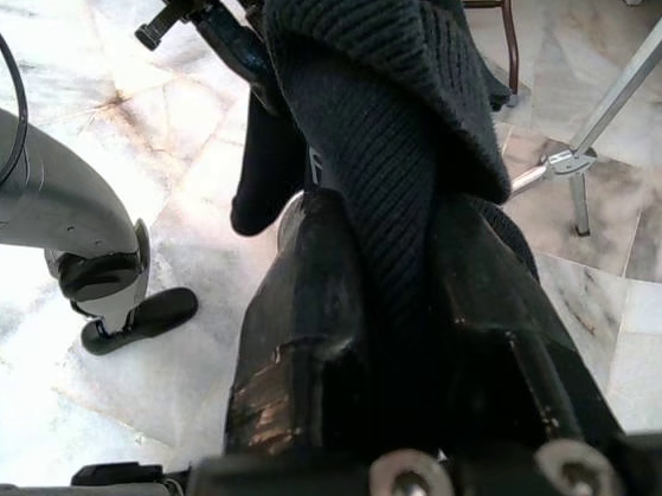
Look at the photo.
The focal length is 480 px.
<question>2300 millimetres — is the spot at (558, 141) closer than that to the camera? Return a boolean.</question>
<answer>True</answer>
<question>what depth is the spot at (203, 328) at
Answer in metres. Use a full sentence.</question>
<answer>Measured from the camera, the spot at (203, 328) is 0.859 metres away.</answer>
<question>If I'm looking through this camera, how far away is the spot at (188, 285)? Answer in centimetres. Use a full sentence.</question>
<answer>The spot at (188, 285) is at a depth of 88.8 centimetres.</answer>
